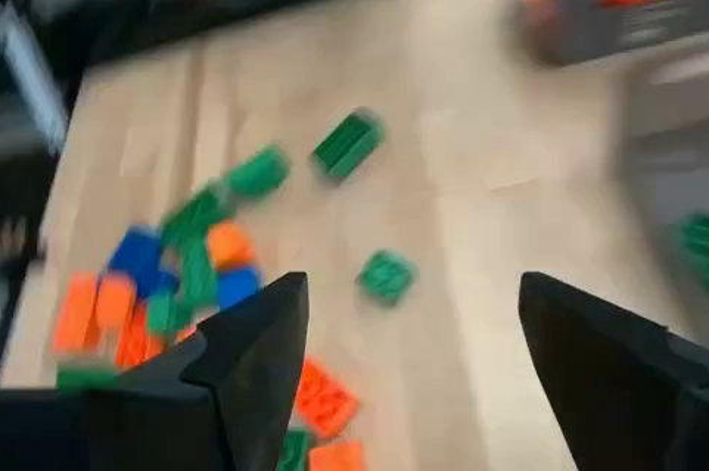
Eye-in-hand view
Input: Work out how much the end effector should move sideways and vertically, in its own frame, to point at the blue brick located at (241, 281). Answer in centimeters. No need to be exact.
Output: left by 12 centimeters, down by 14 centimeters
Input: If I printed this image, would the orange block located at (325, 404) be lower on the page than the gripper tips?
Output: yep
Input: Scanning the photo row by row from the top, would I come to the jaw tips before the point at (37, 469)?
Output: yep
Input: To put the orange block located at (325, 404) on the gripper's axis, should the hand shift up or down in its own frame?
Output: down
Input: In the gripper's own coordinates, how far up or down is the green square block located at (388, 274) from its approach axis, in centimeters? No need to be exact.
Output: down by 12 centimeters
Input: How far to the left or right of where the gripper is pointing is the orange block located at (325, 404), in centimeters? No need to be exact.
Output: left by 4 centimeters
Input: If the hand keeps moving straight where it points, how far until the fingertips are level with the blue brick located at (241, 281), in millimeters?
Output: 245 millimeters
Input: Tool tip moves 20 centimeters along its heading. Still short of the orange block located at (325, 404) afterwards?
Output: nope
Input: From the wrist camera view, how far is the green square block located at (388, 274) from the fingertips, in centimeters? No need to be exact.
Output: 25 centimeters
